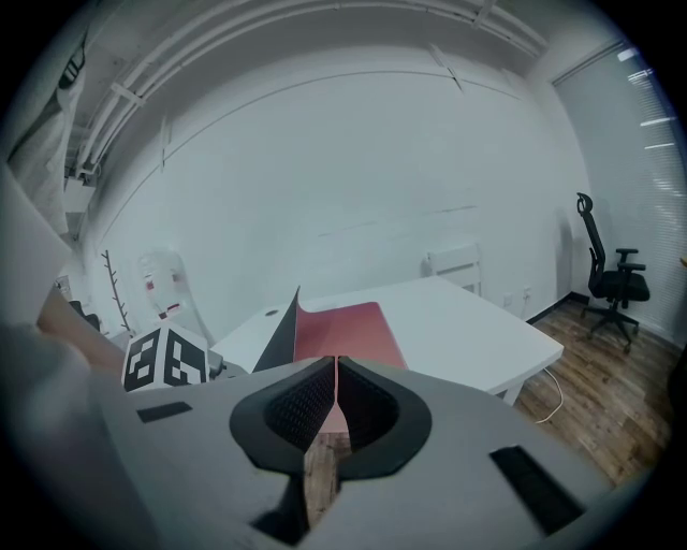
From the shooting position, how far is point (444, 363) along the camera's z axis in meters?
0.225

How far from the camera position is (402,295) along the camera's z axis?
57.1cm

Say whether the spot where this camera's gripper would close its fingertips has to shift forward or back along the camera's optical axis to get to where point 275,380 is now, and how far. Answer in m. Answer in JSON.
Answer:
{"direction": "back", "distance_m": 0.038}

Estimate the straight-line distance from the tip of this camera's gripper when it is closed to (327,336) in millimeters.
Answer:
324

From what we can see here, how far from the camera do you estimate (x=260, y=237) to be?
0.860 meters

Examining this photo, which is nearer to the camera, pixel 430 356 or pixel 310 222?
pixel 430 356

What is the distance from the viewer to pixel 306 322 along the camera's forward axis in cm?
52.3

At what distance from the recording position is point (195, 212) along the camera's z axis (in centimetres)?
83.5

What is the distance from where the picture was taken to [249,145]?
2.479ft

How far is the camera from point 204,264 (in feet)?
2.952

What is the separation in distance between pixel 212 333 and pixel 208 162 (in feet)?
3.979

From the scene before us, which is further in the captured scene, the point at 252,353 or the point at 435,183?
the point at 435,183

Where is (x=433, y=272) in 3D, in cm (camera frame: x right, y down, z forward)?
(48.5, -1.7, 80.4)

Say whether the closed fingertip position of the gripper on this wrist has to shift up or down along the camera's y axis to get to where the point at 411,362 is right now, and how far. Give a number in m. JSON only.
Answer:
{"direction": "down", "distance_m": 0.101}

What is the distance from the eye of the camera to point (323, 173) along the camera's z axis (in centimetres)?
79.0

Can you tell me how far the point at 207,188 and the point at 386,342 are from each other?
1.302 m

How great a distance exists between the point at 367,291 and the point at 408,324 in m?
0.345

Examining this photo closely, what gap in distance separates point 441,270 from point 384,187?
542 millimetres

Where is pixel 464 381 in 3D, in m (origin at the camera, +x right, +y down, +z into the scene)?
(0.176, 0.154, 0.177)

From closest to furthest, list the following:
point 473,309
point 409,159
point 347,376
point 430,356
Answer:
1. point 347,376
2. point 430,356
3. point 473,309
4. point 409,159

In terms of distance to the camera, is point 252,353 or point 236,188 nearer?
point 252,353

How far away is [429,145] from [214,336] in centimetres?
192.9

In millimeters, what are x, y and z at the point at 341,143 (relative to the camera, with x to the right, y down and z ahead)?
(-4, -732, 754)

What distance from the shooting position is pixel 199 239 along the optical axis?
86.9 cm

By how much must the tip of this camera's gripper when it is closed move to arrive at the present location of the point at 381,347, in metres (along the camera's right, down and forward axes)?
(0.088, 0.097, 0.209)

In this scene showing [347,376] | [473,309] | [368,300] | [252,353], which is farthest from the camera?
[368,300]

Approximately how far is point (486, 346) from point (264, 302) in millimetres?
1018
